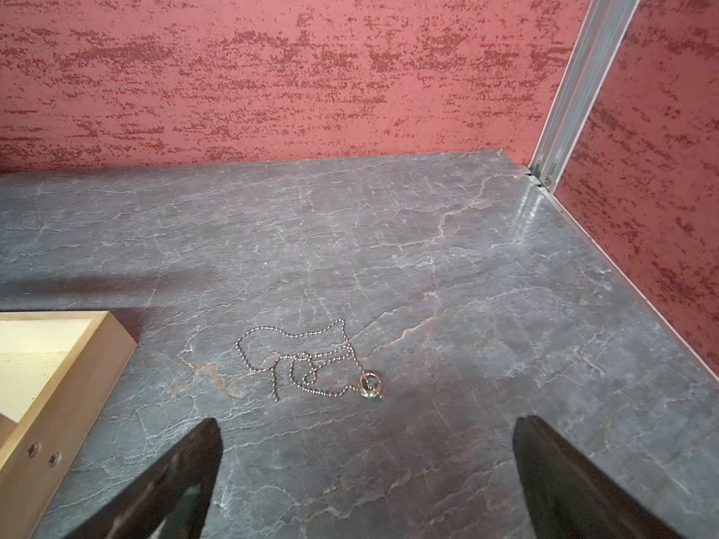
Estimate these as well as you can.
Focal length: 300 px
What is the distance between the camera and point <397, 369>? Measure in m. around 0.215m
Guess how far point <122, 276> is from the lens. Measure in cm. around 27.9cm
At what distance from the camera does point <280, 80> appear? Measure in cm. around 36.8cm
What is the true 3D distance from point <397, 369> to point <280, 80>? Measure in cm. around 34.3cm
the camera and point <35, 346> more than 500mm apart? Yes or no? no
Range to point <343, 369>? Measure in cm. around 21.6cm
